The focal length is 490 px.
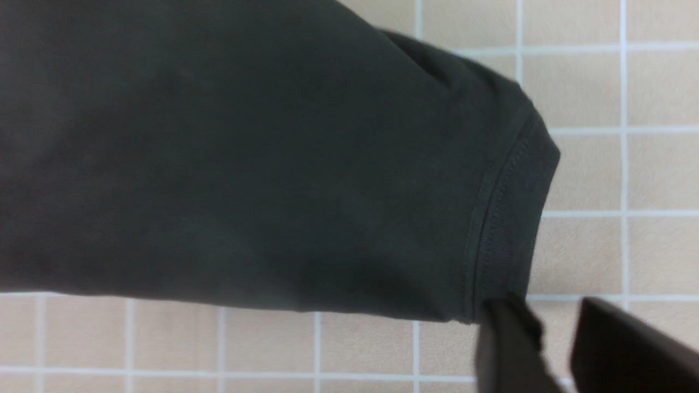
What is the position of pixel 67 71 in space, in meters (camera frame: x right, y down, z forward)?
(-0.131, -0.060, 0.223)

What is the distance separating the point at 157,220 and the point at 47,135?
0.209ft

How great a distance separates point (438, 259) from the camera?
200mm

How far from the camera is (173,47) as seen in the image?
0.22 metres

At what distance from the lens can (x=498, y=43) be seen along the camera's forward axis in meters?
0.22

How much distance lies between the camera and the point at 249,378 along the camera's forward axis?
23.8cm

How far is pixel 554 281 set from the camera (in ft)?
0.73

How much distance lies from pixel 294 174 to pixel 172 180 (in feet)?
0.18

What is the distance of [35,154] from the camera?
228 millimetres

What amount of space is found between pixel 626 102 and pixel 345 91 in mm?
123

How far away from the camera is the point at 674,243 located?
0.716 feet

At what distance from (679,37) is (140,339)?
0.28 m

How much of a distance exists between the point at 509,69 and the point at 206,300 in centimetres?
17.3

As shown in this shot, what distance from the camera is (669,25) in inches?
8.53

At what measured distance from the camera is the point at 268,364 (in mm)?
237

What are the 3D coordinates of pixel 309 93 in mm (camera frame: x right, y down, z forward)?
(-22, -49, 215)

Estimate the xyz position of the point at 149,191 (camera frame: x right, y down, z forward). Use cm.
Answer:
(-9.5, -0.6, 22.5)

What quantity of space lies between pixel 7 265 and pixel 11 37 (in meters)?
0.10
